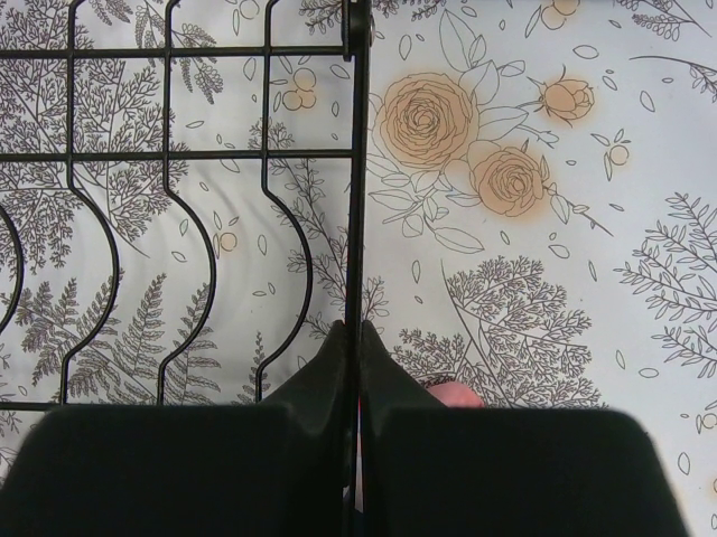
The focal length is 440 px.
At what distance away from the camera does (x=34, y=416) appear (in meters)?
0.183

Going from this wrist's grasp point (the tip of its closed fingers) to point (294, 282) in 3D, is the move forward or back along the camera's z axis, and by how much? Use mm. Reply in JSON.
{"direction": "forward", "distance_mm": 28}

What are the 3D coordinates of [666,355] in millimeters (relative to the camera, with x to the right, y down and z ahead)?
(121, 32, 172)

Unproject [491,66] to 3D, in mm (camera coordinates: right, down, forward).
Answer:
(52, -82, 173)

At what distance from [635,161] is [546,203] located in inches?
1.52

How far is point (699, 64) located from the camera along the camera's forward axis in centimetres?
16.9

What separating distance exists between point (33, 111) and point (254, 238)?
0.107 metres

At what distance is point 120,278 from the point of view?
18.0 centimetres

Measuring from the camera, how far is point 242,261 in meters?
0.178

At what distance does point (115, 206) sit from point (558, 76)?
0.185m

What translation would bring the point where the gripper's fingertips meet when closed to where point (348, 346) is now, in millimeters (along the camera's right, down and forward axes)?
(-1, 0, -32)

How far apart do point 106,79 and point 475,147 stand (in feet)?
0.500

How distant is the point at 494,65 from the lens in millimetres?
172

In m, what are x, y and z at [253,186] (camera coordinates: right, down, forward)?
(-0.042, -0.035, 0.177)

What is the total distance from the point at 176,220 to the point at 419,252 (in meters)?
0.099

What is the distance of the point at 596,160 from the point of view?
17.2cm

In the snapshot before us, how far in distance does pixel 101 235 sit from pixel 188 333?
0.055 metres

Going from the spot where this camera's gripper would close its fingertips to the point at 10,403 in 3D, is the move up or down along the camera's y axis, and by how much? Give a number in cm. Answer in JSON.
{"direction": "down", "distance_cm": 3.5}

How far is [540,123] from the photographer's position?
6.78 inches

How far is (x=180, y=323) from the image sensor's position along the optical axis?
0.589 feet

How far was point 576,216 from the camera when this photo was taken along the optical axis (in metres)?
0.172

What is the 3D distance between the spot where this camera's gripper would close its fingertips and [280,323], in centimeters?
4.2
